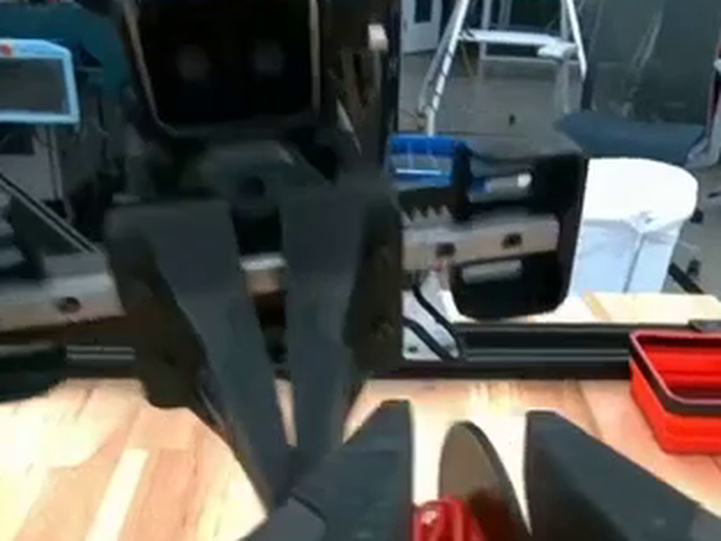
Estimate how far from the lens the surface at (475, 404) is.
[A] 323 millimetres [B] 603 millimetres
B
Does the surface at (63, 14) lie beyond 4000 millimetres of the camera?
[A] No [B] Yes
A
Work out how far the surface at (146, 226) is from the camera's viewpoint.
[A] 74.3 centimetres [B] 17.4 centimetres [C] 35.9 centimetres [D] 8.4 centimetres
B
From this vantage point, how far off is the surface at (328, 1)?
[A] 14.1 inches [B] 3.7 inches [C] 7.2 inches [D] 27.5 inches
C
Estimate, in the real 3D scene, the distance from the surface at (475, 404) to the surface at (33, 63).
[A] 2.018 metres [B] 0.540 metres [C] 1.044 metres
A
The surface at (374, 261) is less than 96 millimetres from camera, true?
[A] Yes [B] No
B
